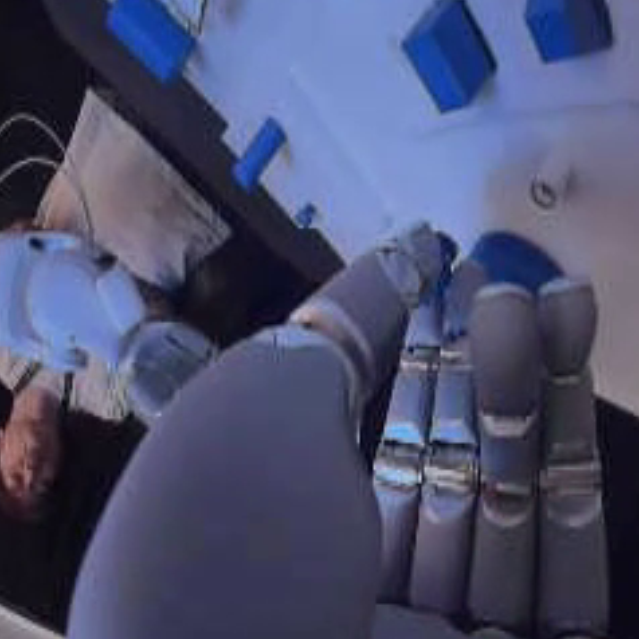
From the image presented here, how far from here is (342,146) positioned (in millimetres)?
217

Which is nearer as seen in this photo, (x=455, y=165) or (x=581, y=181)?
(x=581, y=181)

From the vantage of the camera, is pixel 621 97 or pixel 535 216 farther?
pixel 535 216

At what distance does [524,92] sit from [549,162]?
24 millimetres

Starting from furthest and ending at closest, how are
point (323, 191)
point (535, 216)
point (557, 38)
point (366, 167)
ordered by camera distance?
1. point (323, 191)
2. point (366, 167)
3. point (535, 216)
4. point (557, 38)

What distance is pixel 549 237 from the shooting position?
14.1 centimetres

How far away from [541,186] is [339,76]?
103 millimetres

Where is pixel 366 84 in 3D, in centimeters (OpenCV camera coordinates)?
(2.1, -8.8, 15.6)

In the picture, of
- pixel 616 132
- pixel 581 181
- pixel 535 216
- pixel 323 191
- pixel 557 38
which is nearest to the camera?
pixel 557 38

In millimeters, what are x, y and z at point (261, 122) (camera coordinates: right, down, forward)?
(-44, -122, 266)

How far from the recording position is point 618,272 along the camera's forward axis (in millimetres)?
118

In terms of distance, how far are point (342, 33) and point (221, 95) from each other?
17.5 centimetres

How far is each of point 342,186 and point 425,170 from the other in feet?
0.31

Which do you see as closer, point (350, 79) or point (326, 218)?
point (350, 79)

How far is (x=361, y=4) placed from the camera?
12.0cm

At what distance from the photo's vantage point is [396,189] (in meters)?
0.21

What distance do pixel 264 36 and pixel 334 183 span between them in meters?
0.11

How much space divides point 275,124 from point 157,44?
0.10m

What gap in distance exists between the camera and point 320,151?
9.55 inches

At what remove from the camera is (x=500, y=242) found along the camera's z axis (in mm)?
168

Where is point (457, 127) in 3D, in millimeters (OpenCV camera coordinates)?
(55, -64, 136)

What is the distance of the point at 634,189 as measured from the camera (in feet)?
0.29

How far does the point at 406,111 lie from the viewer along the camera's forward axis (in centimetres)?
15.2
